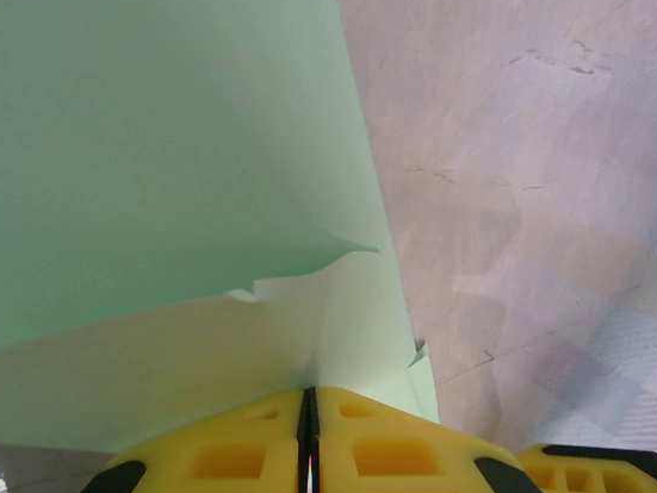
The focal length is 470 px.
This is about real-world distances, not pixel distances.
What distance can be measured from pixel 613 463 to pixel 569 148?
115 millimetres

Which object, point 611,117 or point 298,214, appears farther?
point 611,117

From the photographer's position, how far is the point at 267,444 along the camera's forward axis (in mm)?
67

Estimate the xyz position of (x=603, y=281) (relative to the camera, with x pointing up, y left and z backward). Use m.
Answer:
(-0.012, -0.097, -0.170)

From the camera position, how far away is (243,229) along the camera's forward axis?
6.8 cm

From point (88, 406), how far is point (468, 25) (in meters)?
0.083

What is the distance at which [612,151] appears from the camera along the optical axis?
130mm

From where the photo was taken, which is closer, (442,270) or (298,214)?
(298,214)

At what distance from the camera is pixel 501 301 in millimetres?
128

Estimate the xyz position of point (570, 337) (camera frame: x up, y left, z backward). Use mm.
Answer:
(-33, -87, -174)

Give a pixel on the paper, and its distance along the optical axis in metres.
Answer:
[142,148], 0.054 metres

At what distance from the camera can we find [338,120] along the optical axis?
0.070m

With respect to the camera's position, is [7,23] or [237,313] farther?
[237,313]

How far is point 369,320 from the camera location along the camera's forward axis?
0.095 m

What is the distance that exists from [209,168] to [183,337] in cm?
2.6

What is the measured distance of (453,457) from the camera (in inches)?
2.53

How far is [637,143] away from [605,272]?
0.160 ft

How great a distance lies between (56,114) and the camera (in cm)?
4.7
